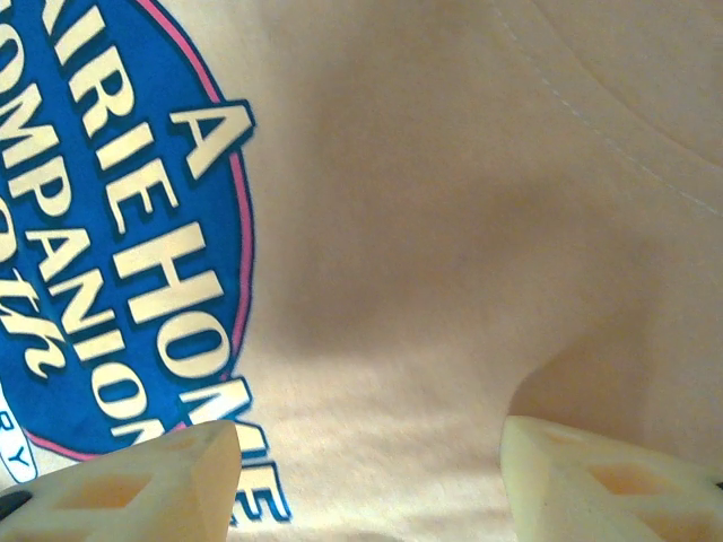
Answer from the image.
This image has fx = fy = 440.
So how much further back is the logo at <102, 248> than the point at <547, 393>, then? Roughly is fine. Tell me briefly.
The logo at <102, 248> is farther by 0.04 metres.
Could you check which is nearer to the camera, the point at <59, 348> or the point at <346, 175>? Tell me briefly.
The point at <346, 175>, it seems.
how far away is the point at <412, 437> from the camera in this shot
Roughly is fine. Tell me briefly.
Around 0.10 metres.
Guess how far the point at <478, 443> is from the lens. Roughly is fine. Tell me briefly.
Around 0.10 metres.
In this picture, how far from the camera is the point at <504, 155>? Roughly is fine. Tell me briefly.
It's about 0.09 metres away.
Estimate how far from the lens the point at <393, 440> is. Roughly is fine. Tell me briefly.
Maybe 0.11 metres.
